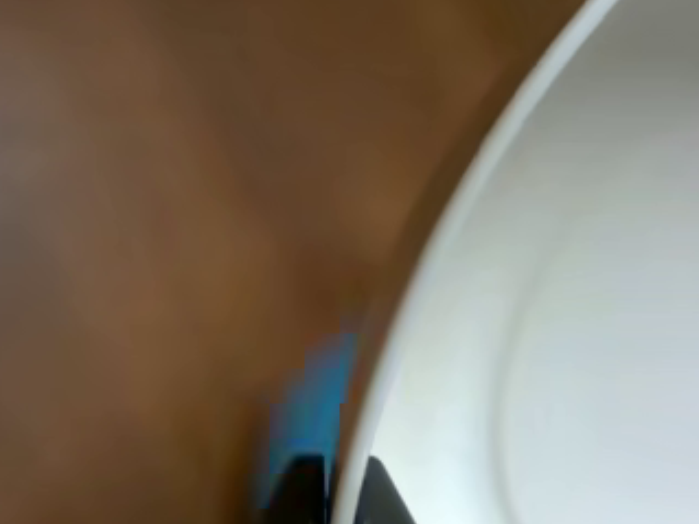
Q1. How do the spot at (296, 476) and the spot at (272, 31) compare, which is closer to the camera?
Options: the spot at (296, 476) | the spot at (272, 31)
A1. the spot at (296, 476)

Q2. How do the spot at (31, 457) and the spot at (169, 156) compare, which is closer to the camera?
Options: the spot at (169, 156) | the spot at (31, 457)
A2. the spot at (31, 457)

Q3. How do the spot at (27, 75) and the spot at (215, 47) compare, which is closer to the camera?
Options: the spot at (215, 47) | the spot at (27, 75)
A3. the spot at (27, 75)

Q4. How far into the scene is the spot at (152, 483), counting from the camera?
Options: 497 millimetres | 1091 millimetres | 335 millimetres | 736 millimetres
A4. 335 millimetres

